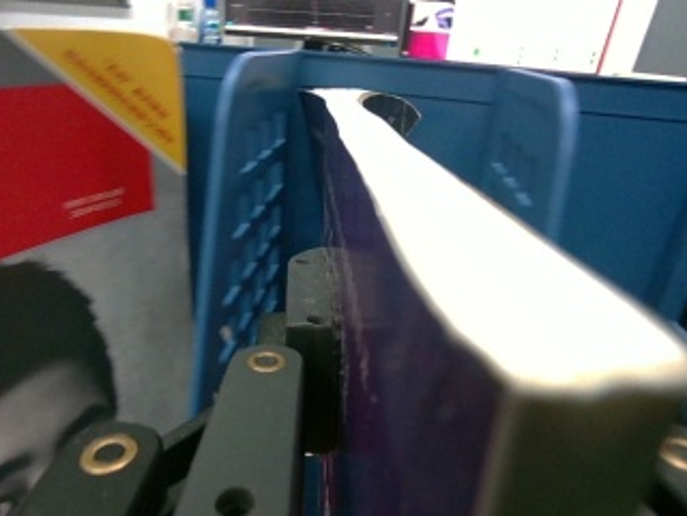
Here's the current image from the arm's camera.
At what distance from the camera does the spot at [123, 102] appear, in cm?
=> 15.0cm
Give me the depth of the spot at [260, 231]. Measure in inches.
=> 6.5in
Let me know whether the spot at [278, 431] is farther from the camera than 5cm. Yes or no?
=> yes
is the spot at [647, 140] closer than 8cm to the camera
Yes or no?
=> no
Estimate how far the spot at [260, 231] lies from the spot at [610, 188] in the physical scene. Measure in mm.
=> 140mm
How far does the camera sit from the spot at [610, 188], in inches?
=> 7.6in
